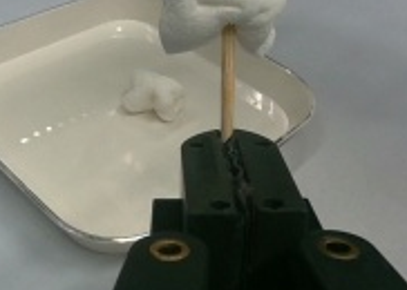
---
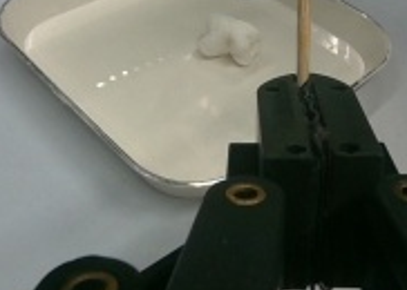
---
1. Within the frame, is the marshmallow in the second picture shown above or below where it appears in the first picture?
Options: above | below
above
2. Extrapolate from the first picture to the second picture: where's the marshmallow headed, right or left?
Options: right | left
right
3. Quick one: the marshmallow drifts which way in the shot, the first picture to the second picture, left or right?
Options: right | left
right
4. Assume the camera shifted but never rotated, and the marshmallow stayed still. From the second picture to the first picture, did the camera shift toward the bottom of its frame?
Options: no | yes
no
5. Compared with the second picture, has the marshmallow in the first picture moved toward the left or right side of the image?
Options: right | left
left
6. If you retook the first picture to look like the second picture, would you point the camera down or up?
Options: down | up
down
